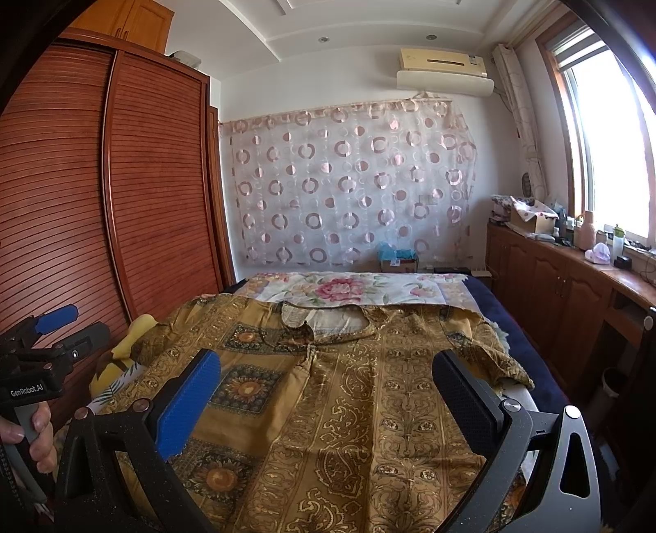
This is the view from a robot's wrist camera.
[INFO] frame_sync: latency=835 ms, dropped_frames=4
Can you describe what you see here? A bedroom with a gold-brown patterned garment spread on a bed, a curtain with circle patterns on the far wall, a reddish-brown wardrobe on the left, and wooden cabinets under a window on the right, with gripper jaws in the foreground.
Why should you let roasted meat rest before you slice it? Resting helps the meat hold on to its juices, so less runs out when it is cut.
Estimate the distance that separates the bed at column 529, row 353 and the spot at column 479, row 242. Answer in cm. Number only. 144.4
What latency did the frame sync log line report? 835 ms
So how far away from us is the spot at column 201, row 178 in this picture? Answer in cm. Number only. 110.5
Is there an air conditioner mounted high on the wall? Yes, there is.
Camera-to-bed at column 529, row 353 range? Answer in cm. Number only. 59.1
